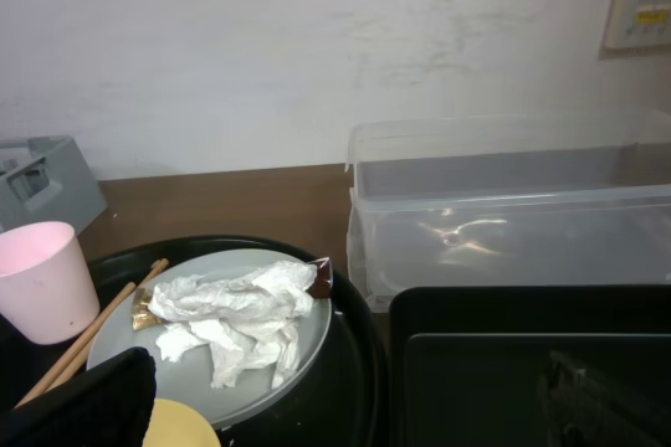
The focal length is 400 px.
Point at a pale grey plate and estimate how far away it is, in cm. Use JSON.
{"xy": [228, 405], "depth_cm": 27.6}
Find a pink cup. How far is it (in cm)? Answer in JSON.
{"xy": [26, 271], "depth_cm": 29.1}
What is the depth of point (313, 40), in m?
0.539
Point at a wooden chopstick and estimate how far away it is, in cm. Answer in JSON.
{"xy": [76, 354], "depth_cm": 32.2}
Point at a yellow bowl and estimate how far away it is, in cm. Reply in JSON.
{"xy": [180, 428], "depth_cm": 20.8}
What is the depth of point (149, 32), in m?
0.536
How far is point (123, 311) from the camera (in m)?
0.340
